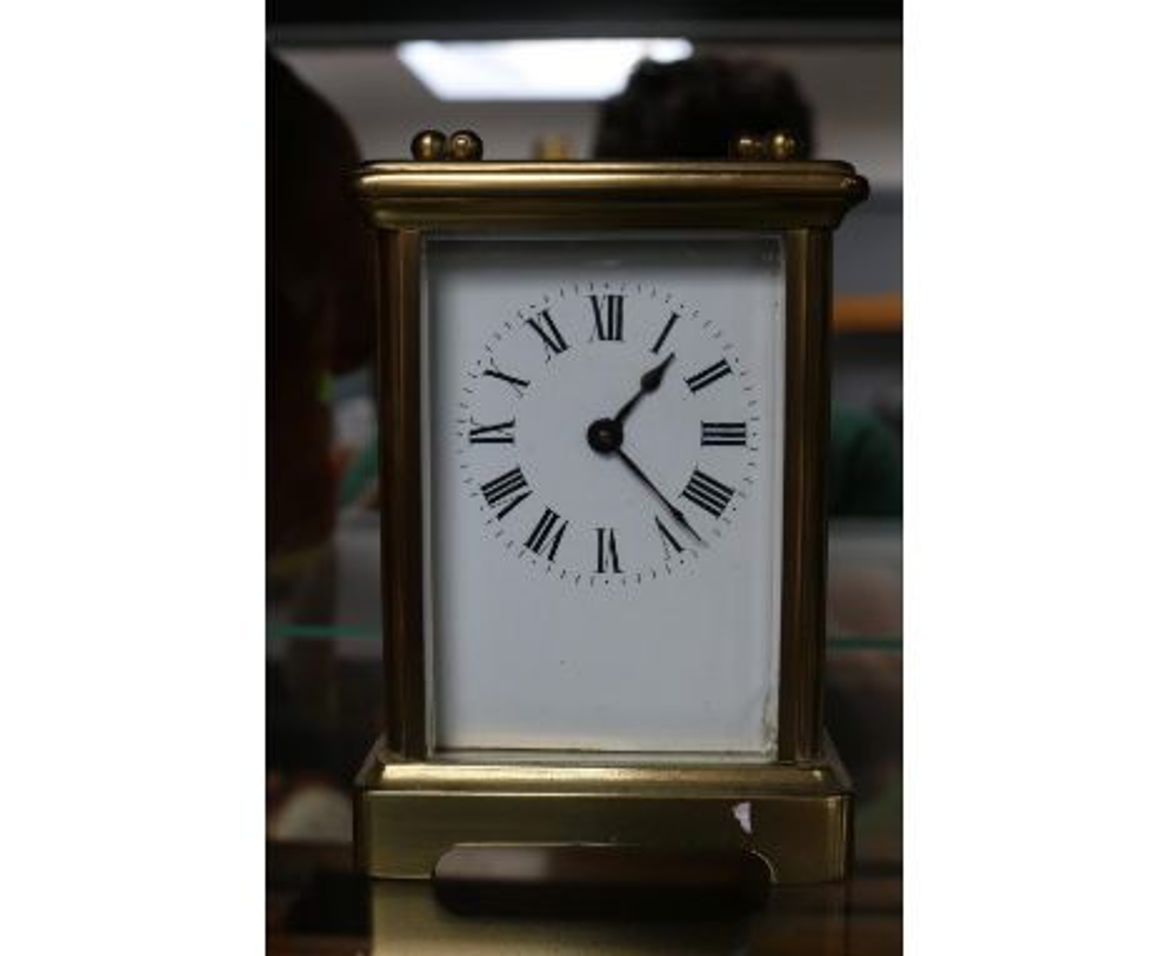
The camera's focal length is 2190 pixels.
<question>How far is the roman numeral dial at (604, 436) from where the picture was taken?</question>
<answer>0.354 m.</answer>
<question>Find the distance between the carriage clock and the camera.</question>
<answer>0.356 m.</answer>
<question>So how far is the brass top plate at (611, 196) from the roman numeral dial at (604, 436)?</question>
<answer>0.039 m.</answer>
